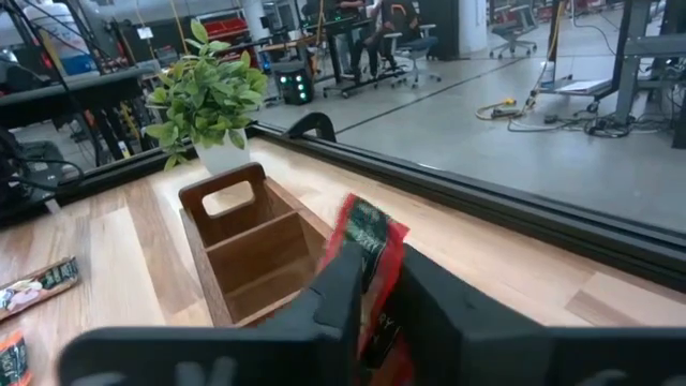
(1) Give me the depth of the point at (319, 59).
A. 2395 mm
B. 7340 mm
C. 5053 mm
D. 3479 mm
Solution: C. 5053 mm
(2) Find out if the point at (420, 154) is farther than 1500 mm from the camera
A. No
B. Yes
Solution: B. Yes
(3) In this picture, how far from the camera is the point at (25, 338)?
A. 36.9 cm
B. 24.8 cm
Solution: B. 24.8 cm
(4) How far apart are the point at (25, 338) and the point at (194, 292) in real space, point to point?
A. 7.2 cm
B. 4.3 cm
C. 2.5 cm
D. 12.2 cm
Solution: D. 12.2 cm
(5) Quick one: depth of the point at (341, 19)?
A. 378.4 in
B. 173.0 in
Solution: B. 173.0 in
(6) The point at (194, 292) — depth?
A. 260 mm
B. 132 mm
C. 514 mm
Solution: A. 260 mm
